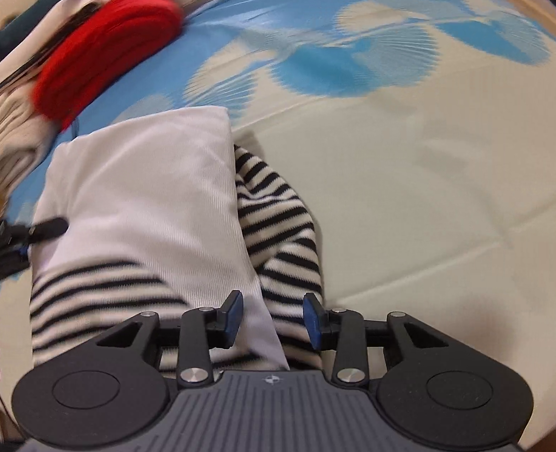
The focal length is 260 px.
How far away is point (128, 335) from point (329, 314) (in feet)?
0.24

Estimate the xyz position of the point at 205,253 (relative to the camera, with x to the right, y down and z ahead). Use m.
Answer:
(-0.043, 0.016, 0.152)

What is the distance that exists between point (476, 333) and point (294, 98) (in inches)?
12.41

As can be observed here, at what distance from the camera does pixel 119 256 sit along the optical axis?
159 mm

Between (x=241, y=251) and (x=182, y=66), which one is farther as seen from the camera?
(x=182, y=66)

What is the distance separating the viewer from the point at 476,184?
186 mm

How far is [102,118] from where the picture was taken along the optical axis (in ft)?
1.88

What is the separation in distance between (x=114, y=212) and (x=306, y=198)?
164 mm

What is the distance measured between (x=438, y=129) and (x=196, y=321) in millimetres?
268

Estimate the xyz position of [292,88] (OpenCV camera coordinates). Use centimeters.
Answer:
(2.0, -18.2, 32.1)

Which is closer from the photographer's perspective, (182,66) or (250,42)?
(250,42)

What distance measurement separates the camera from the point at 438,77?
0.25 meters

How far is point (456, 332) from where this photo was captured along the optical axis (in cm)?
14.9

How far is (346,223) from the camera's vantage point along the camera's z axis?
21.8 cm

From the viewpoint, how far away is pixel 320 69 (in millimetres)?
321

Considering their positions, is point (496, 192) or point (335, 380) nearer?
point (335, 380)

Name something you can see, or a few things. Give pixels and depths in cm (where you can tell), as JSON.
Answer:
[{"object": "red folded garment", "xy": [105, 57], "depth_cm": 57.7}, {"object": "white panel", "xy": [147, 207]}, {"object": "striped fabric", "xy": [282, 228]}]

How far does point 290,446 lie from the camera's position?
3.5 centimetres
